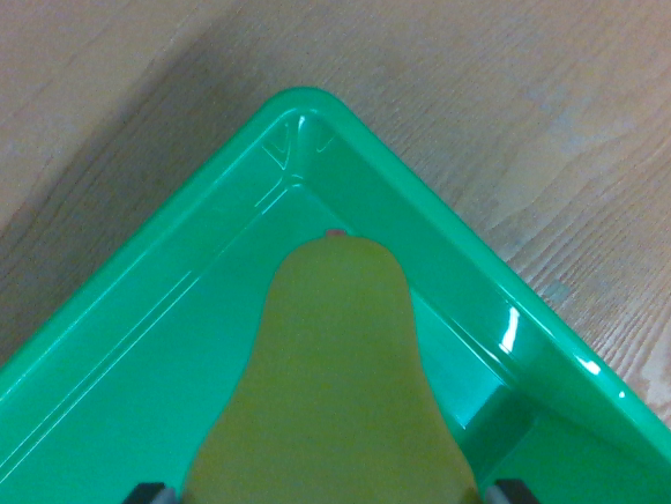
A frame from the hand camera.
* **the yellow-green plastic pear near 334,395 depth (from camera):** 13.0 cm.
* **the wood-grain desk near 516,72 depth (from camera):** 45.6 cm.
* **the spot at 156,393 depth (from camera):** 44.2 cm.
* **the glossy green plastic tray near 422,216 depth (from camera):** 32.6 cm.
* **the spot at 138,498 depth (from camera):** 13.5 cm.
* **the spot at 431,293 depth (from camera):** 44.4 cm.
